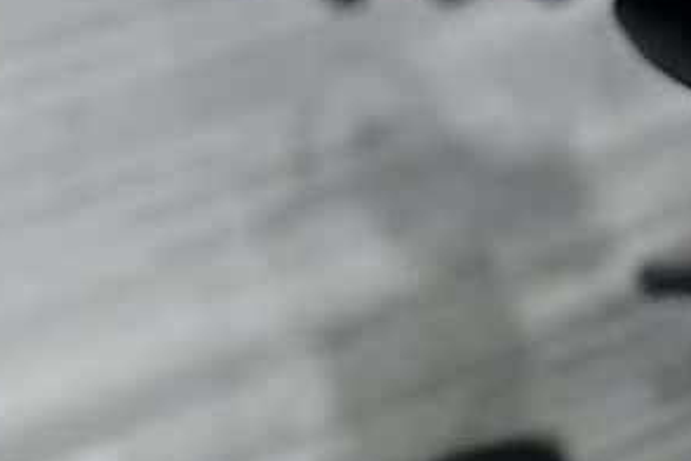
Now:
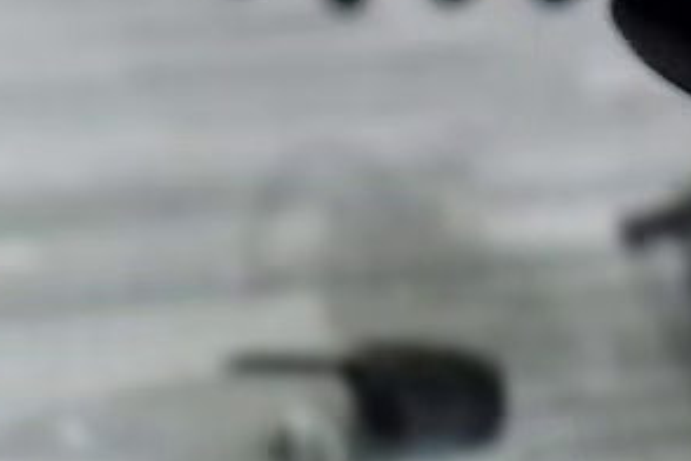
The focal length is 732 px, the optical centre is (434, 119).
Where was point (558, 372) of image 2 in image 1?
[614, 432]
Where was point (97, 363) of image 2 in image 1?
out of view
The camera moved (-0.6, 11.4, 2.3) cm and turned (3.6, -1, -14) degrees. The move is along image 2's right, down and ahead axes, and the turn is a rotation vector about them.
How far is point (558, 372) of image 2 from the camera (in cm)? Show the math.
Match in image 1: (614, 432)
Lens distortion: small
Corrected for the turn = (614, 432) rotated by (-3.6, 1, 14) degrees = (544, 526)
Parallax in y = 526 − 372 = 154 px
Pixels from centre = 526 − 119 = 407 px
Depth = (focal length × move down − pixels from centre × move ahead) / parallax = (732 × 11.4 − 407 × 2.3) / 154 = (8344.8 − 936.1) / 154 = 7408.7 / 154 = 48.1 cm
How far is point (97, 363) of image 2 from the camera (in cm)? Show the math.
Match in image 1: out of view, so can't triangulate
Depth by eye ≈ 45.0 cm
